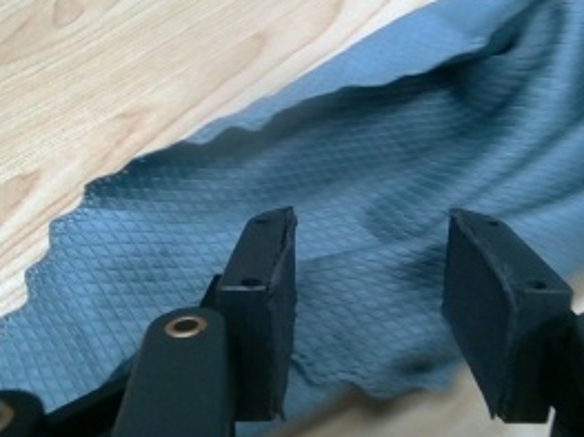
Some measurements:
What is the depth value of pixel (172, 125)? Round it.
15 centimeters, roughly.

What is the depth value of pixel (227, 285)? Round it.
7 centimeters, roughly.

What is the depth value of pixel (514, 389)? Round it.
7 centimeters, roughly.

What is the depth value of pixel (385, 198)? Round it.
12 centimeters, roughly.

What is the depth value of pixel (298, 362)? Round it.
9 centimeters, roughly.

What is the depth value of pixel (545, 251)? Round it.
9 centimeters, roughly.

